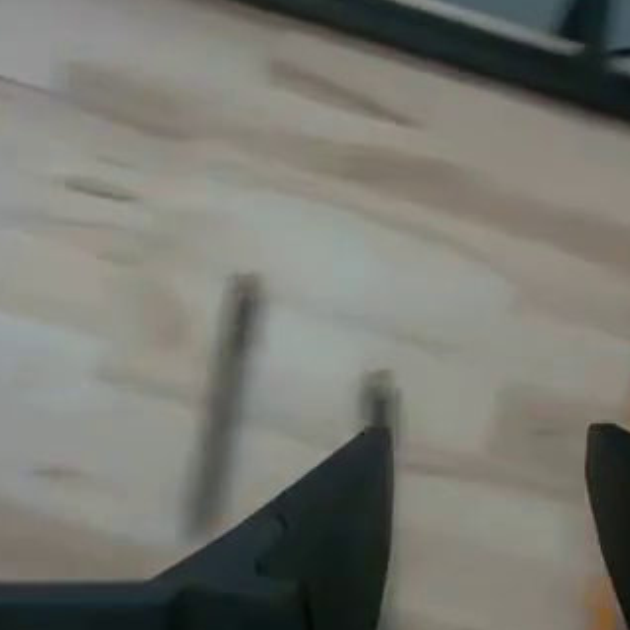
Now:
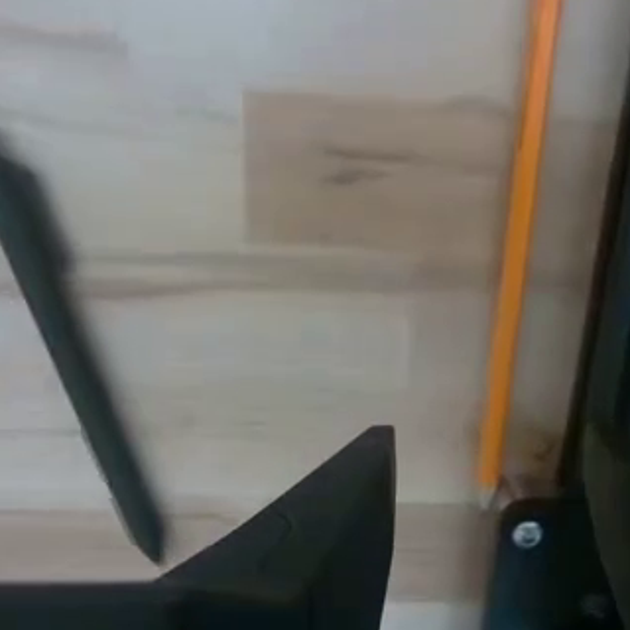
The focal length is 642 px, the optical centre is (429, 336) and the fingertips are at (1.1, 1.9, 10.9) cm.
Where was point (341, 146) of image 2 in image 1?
[542, 416]
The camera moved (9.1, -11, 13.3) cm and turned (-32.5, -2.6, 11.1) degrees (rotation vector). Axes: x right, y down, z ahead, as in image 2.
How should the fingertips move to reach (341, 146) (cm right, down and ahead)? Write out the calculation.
Same point in image 1: (542, 416)
Lens distortion: small
Without the rotation = (542, 416) rotated by (32.5, 2.6, -11.1) degrees = (563, 1)
Disparity in x = 563 − 341 = 222 px
Pixels from centre = 563 − 429 = 134 px
Depth = (focal length × move right − pixels from centre × move ahead) / disparity = (642 × 9.1 − 134 × 13.3) / 222 = (5842.2 − 1782.2) / 222 = 4060 / 222 = 18.3 cm
Right of the camera = (x − centre x) × depth / focal length = (341 − 429) × 18.3 / 642 = -2.5 cm
Down from the camera = (y − centre y) × depth / focal length = (146 − 336) × 18.3 / 642 = -5.4 cm
From the fingertips = (right, down, depth) − fingertips = (-2.5, -5.4, 18.3) − (1.1, 1.9, 10.9) = (-3.6, -7.3, 7.4) cm
Is that point where the fingertips would close? no
